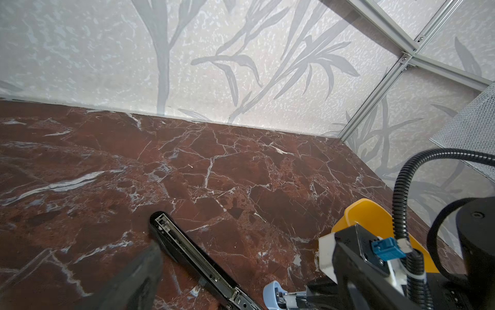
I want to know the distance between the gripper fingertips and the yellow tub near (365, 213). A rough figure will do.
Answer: It measures 43 cm.
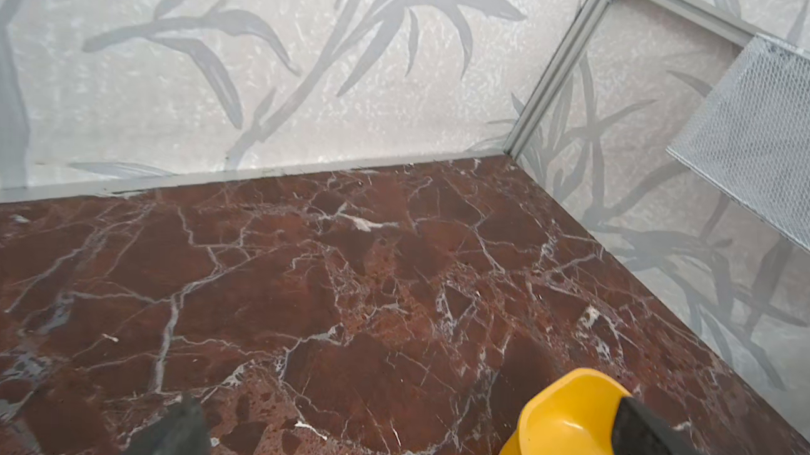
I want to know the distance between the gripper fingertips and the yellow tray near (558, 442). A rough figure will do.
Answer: It measures 39 cm.
